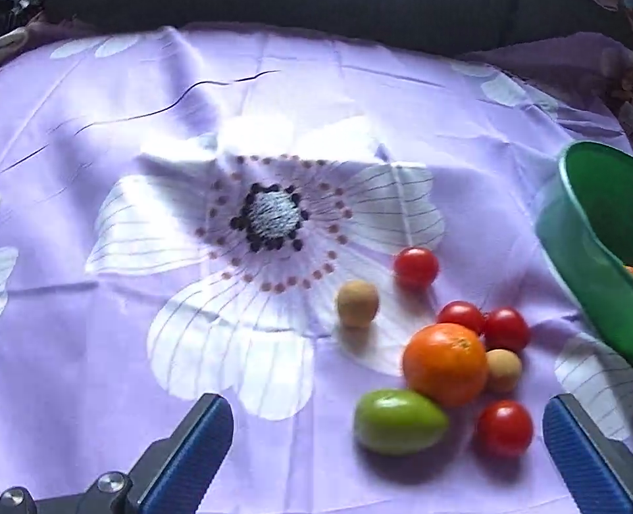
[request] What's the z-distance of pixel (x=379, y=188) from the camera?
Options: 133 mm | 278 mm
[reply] 278 mm
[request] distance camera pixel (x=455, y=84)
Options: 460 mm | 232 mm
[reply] 460 mm
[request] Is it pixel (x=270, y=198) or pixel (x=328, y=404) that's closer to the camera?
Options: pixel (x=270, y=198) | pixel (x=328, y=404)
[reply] pixel (x=328, y=404)
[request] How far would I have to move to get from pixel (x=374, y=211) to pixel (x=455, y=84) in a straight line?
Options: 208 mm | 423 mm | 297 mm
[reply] 297 mm
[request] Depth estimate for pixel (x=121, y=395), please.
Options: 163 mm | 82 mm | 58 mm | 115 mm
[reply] 163 mm
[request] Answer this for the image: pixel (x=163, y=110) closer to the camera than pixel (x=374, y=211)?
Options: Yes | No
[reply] No
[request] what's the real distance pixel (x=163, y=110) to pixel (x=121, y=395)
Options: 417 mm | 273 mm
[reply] 273 mm
